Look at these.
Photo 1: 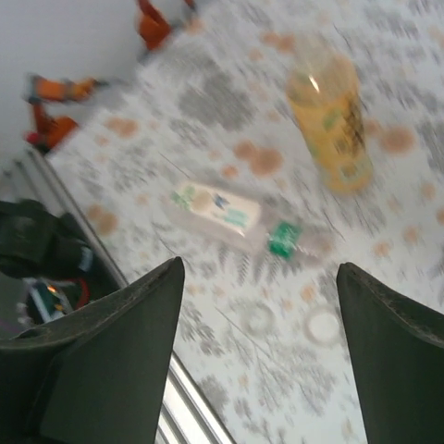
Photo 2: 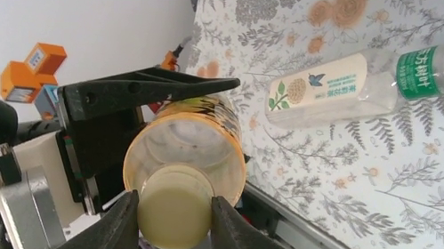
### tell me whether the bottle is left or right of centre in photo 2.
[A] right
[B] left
A

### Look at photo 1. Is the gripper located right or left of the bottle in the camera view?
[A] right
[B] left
B

